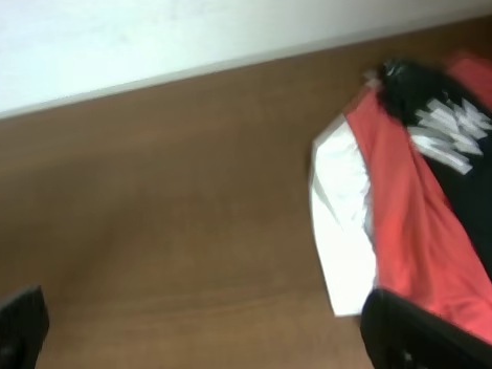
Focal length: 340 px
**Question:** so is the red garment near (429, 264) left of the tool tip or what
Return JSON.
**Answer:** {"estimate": false}

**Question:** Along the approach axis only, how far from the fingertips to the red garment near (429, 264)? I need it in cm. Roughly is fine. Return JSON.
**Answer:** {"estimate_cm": 20}

